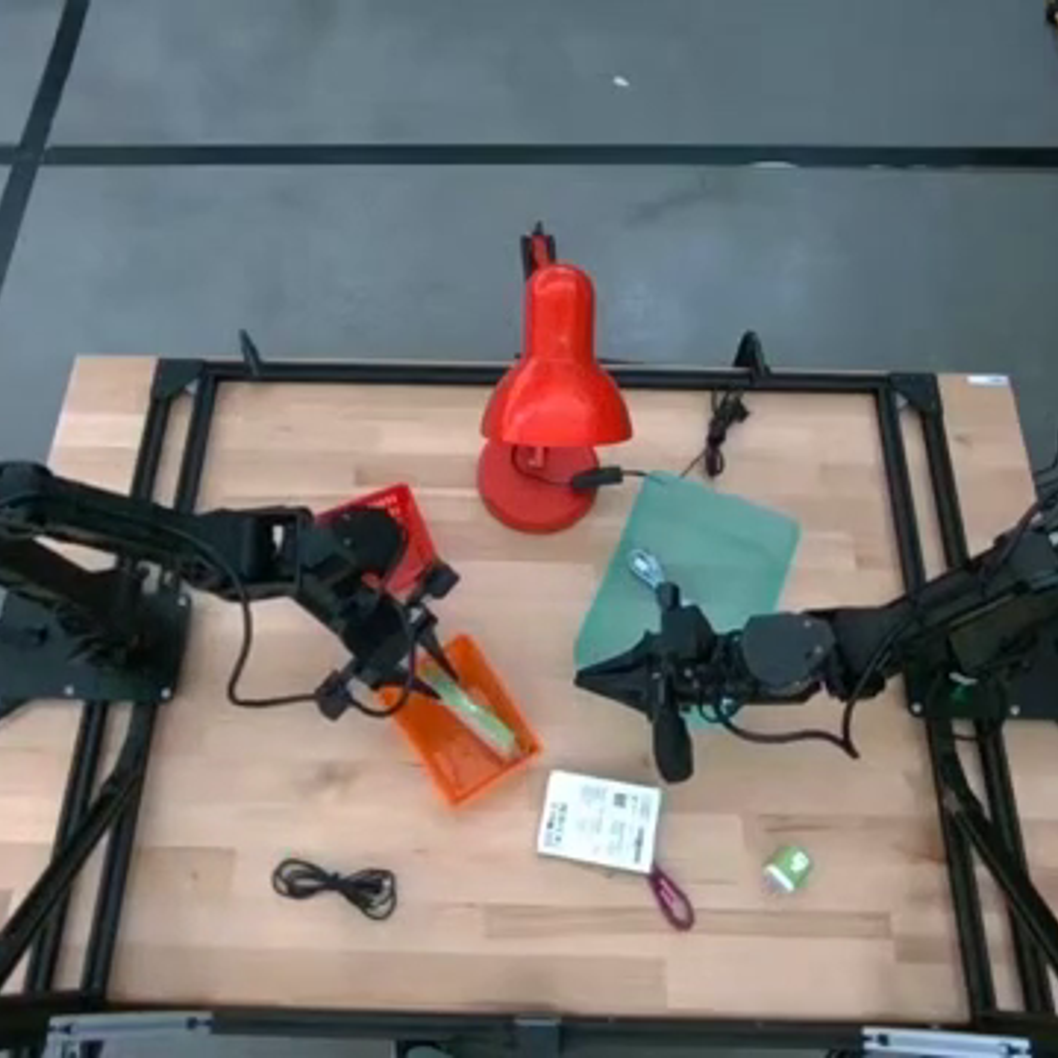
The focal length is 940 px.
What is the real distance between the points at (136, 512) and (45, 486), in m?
0.071
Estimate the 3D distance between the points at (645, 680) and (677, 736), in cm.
6.3
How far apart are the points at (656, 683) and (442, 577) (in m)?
0.223
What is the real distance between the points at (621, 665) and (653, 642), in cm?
3.7
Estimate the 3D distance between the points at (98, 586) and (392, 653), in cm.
30.5
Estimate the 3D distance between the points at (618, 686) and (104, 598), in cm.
50.0
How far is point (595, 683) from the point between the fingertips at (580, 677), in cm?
1.8
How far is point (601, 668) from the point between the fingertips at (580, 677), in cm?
2.3
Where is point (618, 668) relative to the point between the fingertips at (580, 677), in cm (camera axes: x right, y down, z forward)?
3.5, -1.0, -1.1
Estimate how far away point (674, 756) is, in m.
0.794
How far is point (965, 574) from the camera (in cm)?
73.6
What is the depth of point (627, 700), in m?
0.877
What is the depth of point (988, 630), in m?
0.891
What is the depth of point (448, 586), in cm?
88.9
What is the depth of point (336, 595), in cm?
86.0
